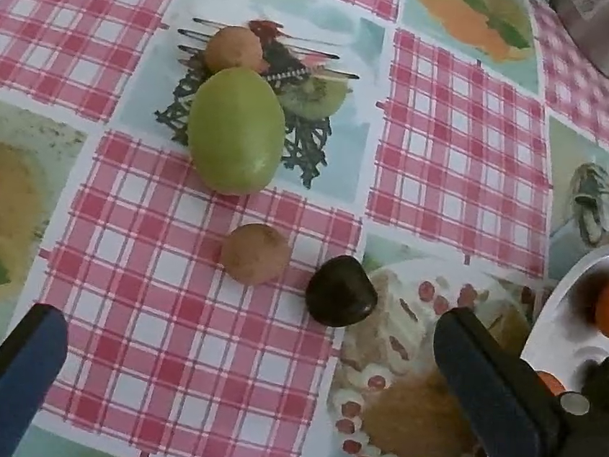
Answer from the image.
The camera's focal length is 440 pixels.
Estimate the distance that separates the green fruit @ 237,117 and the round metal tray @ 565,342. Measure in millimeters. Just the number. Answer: 225
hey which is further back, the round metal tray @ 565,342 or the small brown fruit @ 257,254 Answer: round metal tray
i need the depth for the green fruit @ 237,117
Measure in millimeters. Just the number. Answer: 163
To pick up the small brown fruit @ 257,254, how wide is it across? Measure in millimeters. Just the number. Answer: 25
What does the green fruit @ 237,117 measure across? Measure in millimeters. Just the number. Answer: 37
